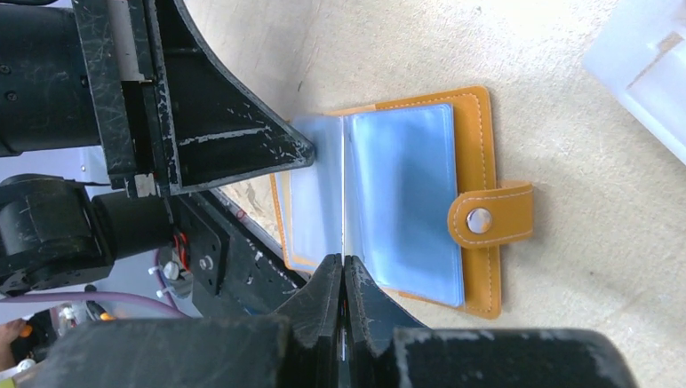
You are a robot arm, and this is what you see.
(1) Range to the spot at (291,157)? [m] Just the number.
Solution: 0.215
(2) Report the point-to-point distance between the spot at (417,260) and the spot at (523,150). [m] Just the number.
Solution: 0.071
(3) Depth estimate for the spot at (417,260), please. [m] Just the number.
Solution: 0.190
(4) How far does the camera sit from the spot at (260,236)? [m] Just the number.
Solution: 0.313
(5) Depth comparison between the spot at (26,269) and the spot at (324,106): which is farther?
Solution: spot at (26,269)
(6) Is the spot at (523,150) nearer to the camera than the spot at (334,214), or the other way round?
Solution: spot at (523,150)
